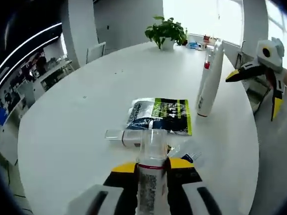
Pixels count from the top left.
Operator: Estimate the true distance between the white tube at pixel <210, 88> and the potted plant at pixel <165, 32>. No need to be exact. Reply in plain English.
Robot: My estimate is 791 millimeters.
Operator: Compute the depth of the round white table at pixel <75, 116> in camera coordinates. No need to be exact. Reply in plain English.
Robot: I'd say 295 millimeters.
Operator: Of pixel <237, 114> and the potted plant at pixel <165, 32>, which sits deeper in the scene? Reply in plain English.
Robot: The potted plant at pixel <165, 32> is more distant.
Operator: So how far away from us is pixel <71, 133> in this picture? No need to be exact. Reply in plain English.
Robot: Around 243 millimeters.
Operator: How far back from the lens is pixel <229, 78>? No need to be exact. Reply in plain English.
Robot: About 195 millimeters.
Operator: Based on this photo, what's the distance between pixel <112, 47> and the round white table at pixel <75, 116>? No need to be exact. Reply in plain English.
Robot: The distance is about 3282 millimeters.
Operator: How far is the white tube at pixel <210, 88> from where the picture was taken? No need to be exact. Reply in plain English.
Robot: Roughly 153 millimeters.
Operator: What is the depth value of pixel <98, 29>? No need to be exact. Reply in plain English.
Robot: Approximately 2537 millimeters.
